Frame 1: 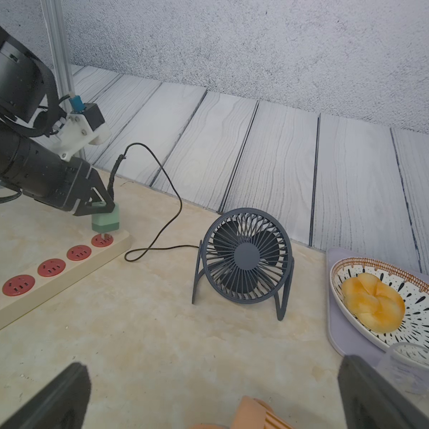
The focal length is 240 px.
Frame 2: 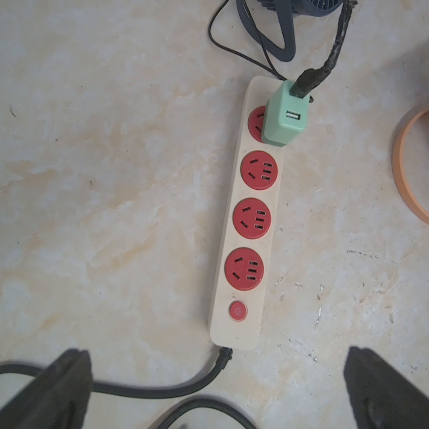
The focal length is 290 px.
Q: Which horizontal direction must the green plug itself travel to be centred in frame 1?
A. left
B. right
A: B. right
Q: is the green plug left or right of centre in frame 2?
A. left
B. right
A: B. right
